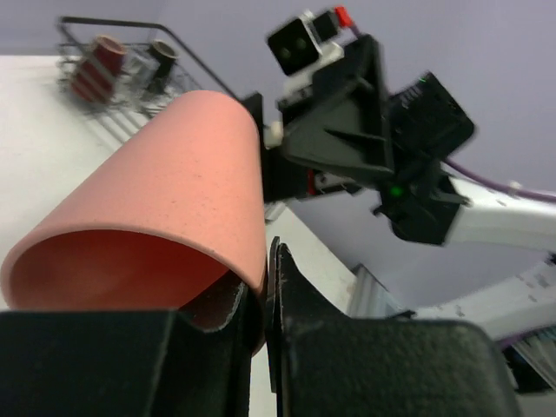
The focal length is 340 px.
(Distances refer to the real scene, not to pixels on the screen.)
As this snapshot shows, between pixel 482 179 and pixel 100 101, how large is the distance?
1.779ft

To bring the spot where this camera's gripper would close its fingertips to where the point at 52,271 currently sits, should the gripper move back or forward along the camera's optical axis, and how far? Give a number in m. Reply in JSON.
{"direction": "back", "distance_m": 0.032}

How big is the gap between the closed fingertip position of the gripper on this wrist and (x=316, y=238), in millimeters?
638

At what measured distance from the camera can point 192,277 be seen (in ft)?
0.51

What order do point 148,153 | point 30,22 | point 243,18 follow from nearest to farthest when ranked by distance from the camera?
point 148,153 → point 30,22 → point 243,18

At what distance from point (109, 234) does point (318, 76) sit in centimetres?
19.6

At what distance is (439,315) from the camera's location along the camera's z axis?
0.51 meters

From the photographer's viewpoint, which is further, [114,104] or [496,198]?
[114,104]

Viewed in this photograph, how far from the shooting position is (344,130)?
0.684ft

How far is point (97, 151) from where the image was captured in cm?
49.9

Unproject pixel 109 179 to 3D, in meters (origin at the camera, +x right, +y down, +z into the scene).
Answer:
(-0.056, -0.010, 0.107)

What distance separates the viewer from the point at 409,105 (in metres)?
0.29

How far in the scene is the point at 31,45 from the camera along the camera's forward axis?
55.5 cm

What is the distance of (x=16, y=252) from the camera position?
0.09 meters

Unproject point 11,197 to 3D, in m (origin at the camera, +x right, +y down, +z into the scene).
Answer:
(-0.307, -0.015, 0.378)

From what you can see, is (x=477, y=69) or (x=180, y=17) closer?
(x=477, y=69)

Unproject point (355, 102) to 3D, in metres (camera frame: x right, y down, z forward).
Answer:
(0.049, -0.073, 0.228)

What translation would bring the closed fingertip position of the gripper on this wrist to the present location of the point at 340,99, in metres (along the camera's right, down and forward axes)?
(0.044, -0.094, 0.064)

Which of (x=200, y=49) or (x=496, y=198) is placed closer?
(x=496, y=198)

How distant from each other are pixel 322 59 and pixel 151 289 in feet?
0.77

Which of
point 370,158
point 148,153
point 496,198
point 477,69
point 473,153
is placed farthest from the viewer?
point 473,153

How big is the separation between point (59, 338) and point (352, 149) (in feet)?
0.65

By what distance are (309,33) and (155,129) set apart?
0.19 meters

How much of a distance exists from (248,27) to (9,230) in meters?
0.59

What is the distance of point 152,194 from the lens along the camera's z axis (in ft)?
0.33

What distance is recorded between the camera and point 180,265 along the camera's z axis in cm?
15.9

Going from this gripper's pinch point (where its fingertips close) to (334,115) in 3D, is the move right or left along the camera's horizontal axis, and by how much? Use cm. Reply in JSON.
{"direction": "right", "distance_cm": 4.0}
